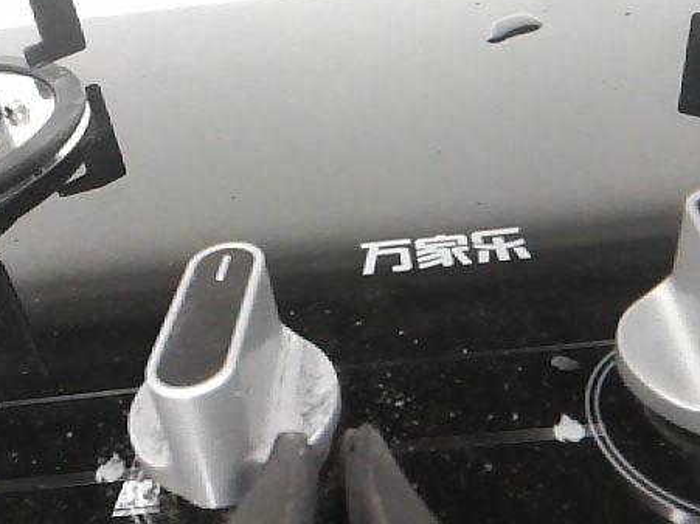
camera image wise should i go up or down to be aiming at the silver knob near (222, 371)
up
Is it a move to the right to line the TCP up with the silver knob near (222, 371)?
no
